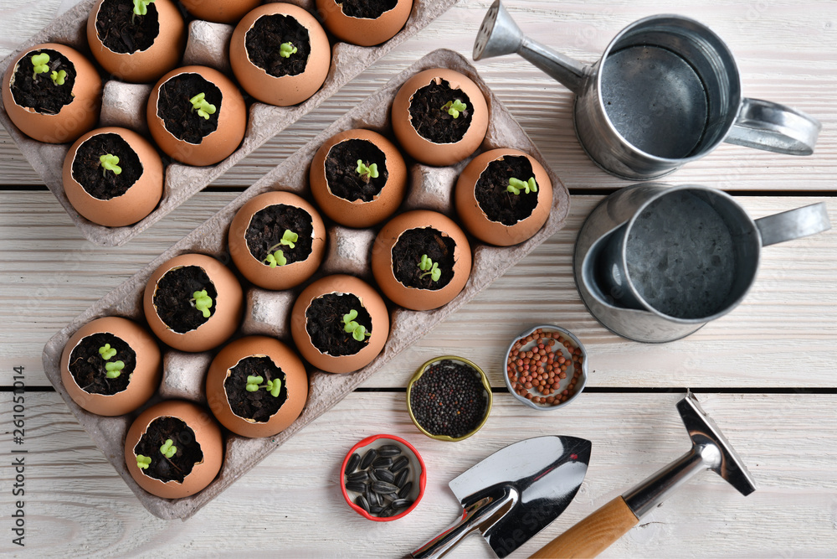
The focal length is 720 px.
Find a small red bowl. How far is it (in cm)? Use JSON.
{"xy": [413, 477], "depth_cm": 36.5}
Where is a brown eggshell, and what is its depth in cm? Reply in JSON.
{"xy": [280, 362], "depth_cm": 30.2}
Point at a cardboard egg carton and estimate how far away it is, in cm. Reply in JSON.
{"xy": [282, 301], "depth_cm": 31.6}
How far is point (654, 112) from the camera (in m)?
0.327
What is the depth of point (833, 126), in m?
0.372
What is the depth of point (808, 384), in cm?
37.5
